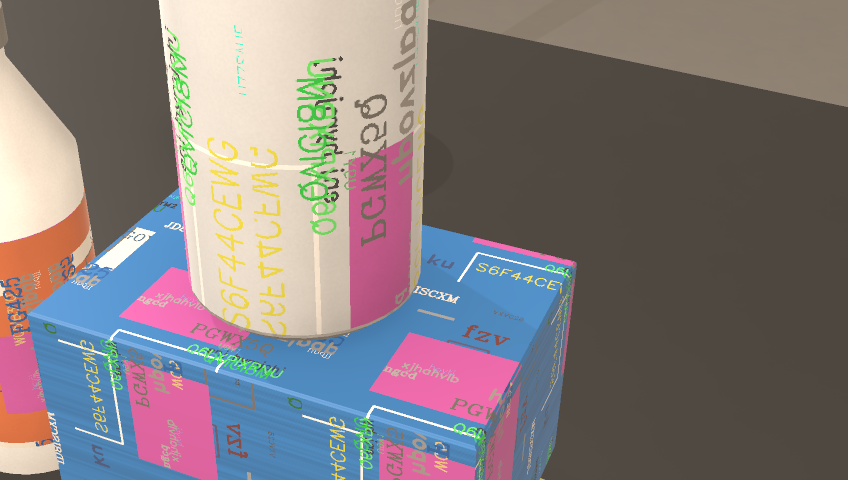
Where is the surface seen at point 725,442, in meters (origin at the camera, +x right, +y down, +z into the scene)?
(0.133, 0.089, 0.497)

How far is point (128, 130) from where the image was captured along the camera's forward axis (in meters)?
0.727

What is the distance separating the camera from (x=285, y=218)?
0.276 meters

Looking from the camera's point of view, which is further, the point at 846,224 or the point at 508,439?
the point at 846,224

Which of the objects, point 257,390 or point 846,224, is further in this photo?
point 846,224

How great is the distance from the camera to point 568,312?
1.130ft

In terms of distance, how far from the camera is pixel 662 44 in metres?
2.443

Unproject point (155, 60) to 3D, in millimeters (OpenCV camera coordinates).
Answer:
(-195, -130, 817)

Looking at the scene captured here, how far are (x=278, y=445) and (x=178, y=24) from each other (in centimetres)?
11.2

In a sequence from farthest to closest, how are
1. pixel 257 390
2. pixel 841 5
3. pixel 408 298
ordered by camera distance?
1. pixel 841 5
2. pixel 408 298
3. pixel 257 390

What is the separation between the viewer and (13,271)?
1.369 feet

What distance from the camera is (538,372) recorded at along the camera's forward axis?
1.053ft

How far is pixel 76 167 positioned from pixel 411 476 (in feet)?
0.697

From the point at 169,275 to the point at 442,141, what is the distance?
414 mm

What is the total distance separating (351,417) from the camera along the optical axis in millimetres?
281

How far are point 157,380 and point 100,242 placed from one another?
0.334m

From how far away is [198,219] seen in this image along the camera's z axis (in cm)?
29.0

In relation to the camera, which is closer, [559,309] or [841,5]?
[559,309]

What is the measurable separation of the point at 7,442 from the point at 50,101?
0.355m

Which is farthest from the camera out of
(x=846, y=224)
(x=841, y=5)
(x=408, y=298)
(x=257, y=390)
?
(x=841, y=5)

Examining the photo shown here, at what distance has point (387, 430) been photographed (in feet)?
0.913

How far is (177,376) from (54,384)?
0.152 ft

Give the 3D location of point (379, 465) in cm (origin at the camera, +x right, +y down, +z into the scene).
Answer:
(-1.1, 5.7, 28.6)
